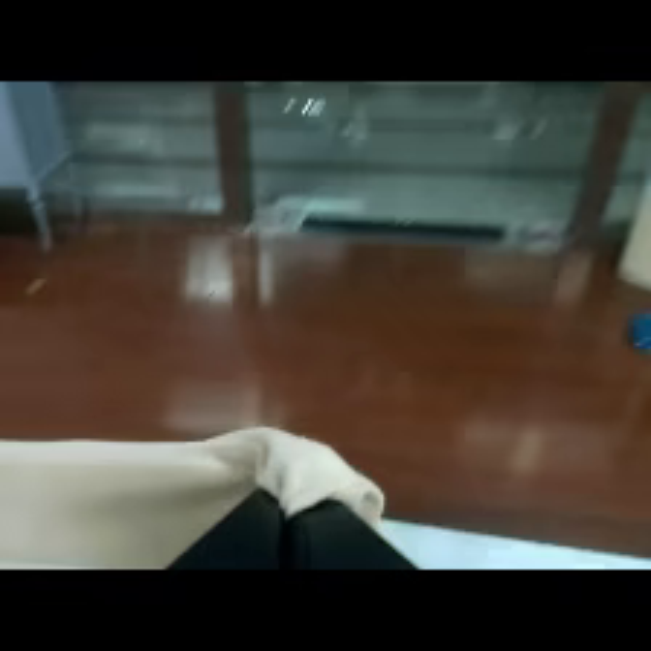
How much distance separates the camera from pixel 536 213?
3.043 feet

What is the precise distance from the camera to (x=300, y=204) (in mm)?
990
